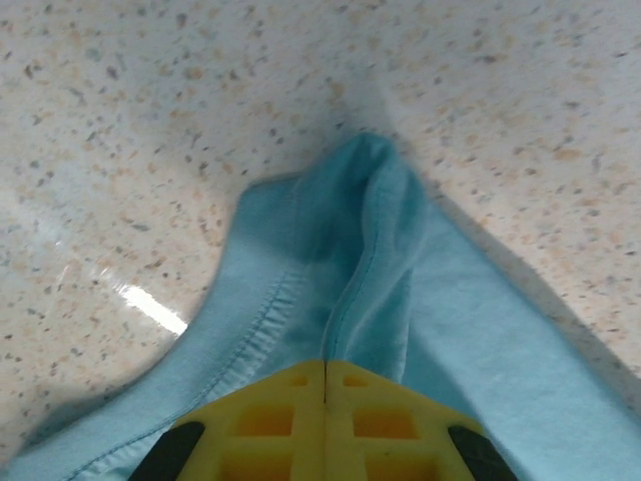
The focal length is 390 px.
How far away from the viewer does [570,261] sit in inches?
5.14

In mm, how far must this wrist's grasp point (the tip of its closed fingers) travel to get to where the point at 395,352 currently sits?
35

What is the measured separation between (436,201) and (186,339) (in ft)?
0.302

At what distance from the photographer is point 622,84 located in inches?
4.57

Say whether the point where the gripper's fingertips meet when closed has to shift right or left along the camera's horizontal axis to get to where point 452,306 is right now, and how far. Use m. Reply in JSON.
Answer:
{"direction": "right", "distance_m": 0.040}

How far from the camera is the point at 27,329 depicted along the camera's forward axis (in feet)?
0.417

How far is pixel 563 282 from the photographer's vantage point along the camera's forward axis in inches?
5.21

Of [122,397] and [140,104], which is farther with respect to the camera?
[122,397]

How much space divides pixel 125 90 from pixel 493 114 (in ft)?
0.353

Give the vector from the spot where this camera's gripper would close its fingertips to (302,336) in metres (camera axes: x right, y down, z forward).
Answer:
(-0.007, -0.004, 0.031)

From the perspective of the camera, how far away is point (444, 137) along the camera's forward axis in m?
0.118

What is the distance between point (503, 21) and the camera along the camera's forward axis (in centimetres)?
11.0

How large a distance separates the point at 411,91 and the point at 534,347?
8.8cm

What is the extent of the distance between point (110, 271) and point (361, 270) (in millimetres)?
79

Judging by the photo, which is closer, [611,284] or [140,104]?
[140,104]

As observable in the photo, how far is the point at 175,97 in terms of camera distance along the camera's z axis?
111 millimetres

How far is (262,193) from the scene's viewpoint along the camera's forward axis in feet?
0.386

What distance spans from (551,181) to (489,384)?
0.223ft

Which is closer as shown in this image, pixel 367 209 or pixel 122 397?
pixel 367 209

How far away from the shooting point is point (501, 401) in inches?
5.00

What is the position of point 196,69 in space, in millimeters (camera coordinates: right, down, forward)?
(-35, -48, 109)

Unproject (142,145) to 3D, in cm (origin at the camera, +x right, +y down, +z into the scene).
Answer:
(-5.2, -2.8, 11.4)

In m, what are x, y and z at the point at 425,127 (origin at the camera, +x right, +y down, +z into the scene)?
(0.031, -0.034, 0.117)

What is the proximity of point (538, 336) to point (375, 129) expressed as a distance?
0.082m

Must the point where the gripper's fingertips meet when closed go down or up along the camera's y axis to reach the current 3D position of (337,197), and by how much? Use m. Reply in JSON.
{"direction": "up", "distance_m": 0.047}
